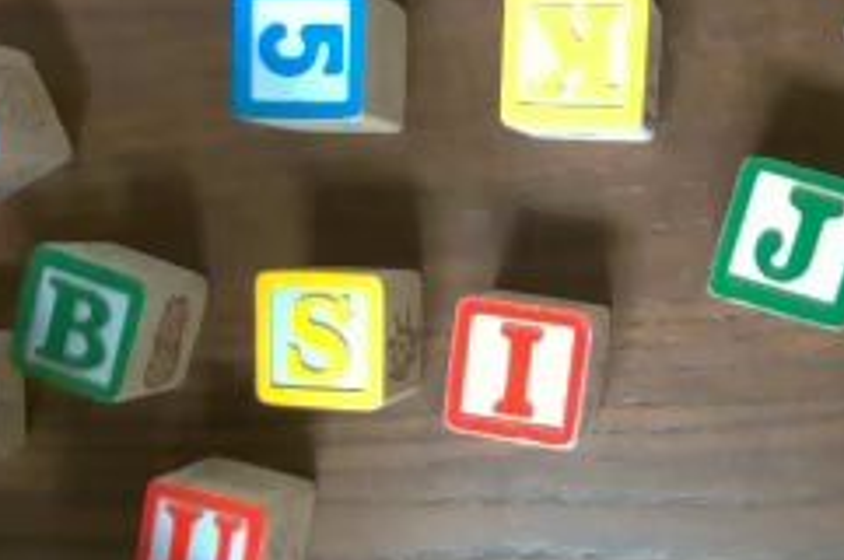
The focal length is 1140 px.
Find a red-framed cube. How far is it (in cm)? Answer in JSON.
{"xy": [530, 337], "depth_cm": 24.5}
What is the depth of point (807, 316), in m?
0.235
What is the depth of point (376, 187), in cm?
27.7
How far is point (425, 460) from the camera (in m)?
0.284
